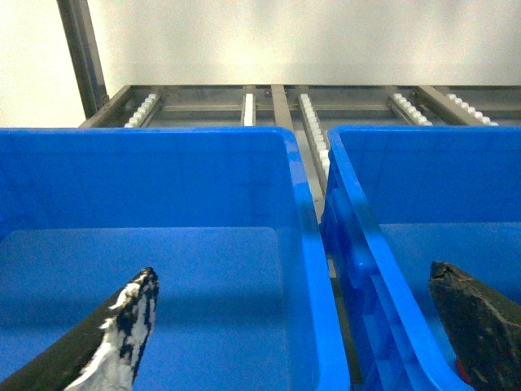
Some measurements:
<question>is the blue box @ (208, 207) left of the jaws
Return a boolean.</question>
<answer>True</answer>
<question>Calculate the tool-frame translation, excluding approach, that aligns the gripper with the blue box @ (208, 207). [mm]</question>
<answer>89 left, then 164 down</answer>
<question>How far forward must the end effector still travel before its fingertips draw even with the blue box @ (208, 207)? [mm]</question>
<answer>318</answer>
